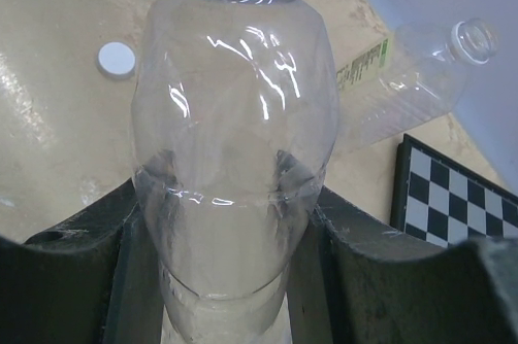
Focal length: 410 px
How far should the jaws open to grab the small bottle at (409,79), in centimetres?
Approximately 8.8 centimetres
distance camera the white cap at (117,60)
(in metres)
Approximately 0.431 metres
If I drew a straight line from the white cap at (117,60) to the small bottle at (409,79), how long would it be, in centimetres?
Approximately 29.1 centimetres
